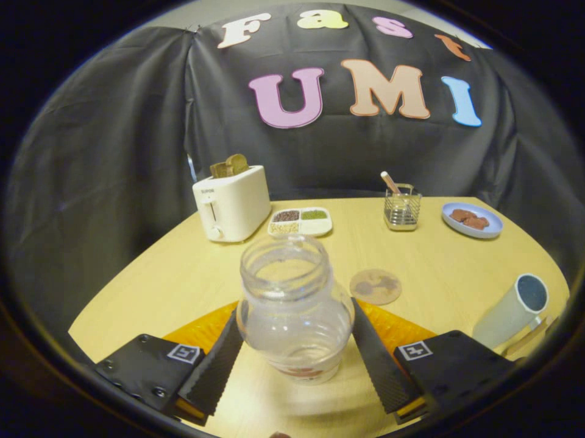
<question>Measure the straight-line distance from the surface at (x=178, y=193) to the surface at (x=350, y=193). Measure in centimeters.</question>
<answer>68.5 centimeters.</answer>
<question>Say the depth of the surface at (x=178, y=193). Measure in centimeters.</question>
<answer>70.1 centimeters.</answer>
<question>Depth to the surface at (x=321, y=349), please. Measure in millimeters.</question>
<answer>90 millimeters.</answer>
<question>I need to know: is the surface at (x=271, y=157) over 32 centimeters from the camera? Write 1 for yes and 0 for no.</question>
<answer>1</answer>
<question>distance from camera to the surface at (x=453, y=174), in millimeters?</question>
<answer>640 millimeters.</answer>
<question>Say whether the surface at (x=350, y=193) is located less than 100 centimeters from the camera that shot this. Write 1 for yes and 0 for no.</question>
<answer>1</answer>
